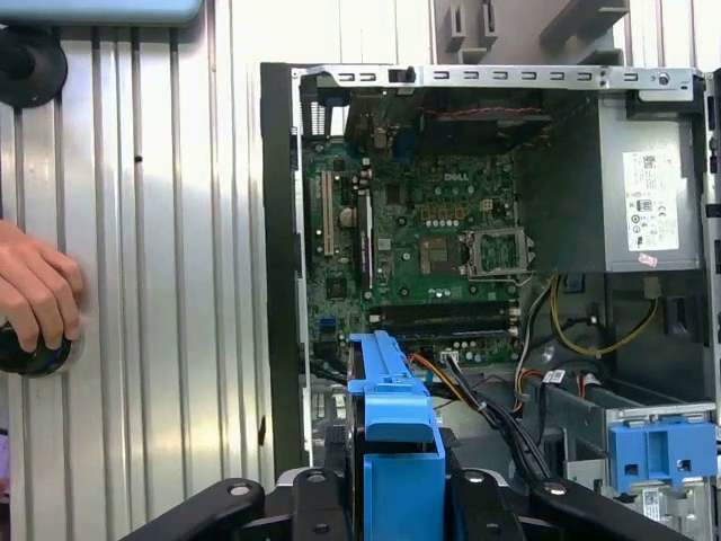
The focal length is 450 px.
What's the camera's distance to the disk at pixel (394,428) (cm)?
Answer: Roughly 11.9 centimeters.
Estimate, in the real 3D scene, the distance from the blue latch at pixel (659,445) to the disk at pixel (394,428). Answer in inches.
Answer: roughly 12.7 inches
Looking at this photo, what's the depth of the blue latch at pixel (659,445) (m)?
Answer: Roughly 0.337 meters.
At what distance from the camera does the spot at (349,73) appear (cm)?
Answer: The depth is 31.4 centimeters.
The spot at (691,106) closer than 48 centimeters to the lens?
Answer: Yes.
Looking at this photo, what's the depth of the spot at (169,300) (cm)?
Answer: 46.9 centimeters from the camera.
